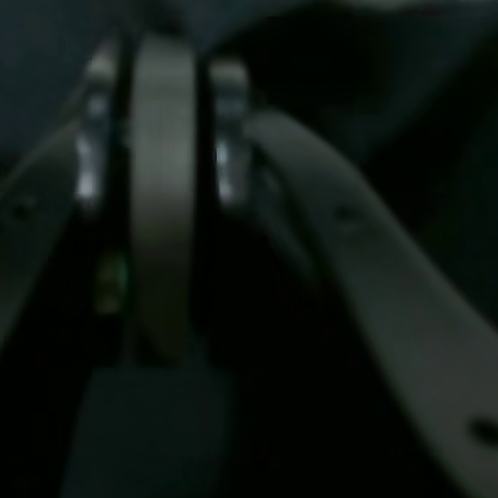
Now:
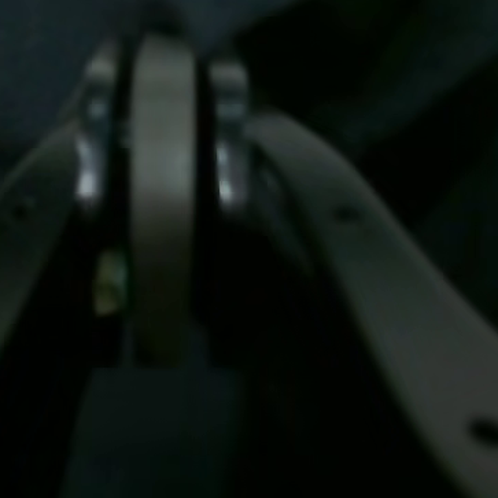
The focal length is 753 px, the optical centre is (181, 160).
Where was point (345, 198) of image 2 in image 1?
on the gripper
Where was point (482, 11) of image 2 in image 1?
hidden
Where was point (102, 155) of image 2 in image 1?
on the gripper
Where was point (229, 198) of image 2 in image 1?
on the gripper
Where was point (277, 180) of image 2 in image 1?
on the gripper
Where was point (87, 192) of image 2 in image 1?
on the gripper
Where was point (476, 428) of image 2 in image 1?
on the gripper
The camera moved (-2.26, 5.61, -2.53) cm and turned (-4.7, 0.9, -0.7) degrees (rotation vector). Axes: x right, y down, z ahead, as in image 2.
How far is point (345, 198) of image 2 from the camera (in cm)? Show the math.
Match in image 1: it moves with the camera, so can't triangulate
Depth by eye ≈ 8.6 cm
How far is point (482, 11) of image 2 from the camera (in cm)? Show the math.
Match in image 1: hidden, so can't triangulate
Depth by eye ≈ 15.4 cm
